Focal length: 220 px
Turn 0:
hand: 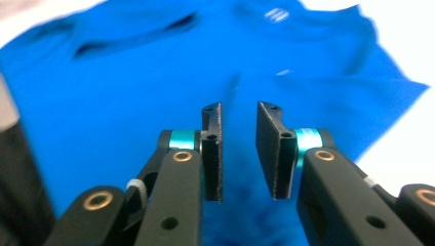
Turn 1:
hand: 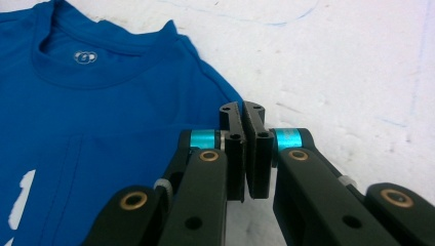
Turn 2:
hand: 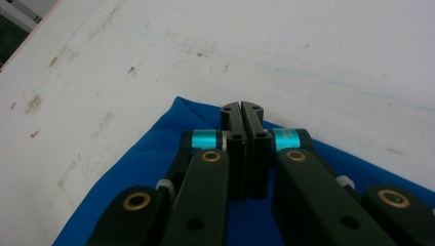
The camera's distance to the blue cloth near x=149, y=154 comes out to 6.2 inches.
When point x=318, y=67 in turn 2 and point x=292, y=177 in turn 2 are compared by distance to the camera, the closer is point x=292, y=177 in turn 2.
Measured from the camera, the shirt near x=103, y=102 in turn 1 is 5.5 inches away.
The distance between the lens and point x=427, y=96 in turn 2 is 4.1 inches.
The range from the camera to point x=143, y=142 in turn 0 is 5.8 inches.
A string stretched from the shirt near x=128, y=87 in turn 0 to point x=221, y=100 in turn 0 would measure 3.0 inches.
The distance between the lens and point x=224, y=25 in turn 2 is 7.3 inches.
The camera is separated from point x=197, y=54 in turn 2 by 7.3 inches.
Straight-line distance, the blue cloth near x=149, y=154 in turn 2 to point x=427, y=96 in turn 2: 6.3 inches.
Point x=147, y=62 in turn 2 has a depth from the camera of 8.2 inches.
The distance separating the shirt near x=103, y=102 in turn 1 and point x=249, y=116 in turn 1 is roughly 3.9 inches.
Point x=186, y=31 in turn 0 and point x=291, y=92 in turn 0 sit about 4.6 inches from each other.
